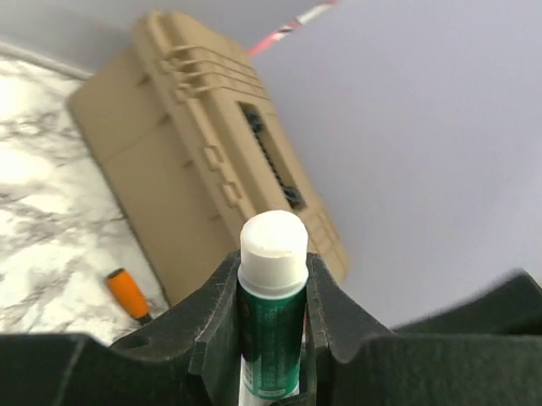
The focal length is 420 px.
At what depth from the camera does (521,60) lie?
665 mm

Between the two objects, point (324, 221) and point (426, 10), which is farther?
point (426, 10)

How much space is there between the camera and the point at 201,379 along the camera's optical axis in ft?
0.245

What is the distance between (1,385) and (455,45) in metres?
0.802

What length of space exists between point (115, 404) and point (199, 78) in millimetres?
512

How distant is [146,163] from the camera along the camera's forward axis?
1.872 ft

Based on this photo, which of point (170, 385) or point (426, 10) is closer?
point (170, 385)

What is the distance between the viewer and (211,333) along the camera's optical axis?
8.3cm

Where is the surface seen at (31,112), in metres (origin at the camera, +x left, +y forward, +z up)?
(0.303, 0.551, 0.115)

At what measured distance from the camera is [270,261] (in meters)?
0.107

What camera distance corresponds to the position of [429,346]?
0.104 ft

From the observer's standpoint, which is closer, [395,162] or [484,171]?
[484,171]

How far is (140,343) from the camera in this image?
72mm

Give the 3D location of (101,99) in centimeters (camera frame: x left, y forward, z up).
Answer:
(22.6, 57.8, 13.9)

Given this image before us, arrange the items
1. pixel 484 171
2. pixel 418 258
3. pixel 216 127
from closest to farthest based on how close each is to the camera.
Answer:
1. pixel 216 127
2. pixel 484 171
3. pixel 418 258

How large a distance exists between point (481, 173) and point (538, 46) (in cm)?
22.1

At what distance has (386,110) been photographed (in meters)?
0.747

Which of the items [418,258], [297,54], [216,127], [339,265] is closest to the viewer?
[216,127]

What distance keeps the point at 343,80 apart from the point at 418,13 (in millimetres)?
171

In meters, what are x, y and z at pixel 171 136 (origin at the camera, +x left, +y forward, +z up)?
(0.126, 0.546, 0.084)

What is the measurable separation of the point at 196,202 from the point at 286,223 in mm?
448

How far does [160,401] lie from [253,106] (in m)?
0.586

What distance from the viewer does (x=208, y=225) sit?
54.7 centimetres
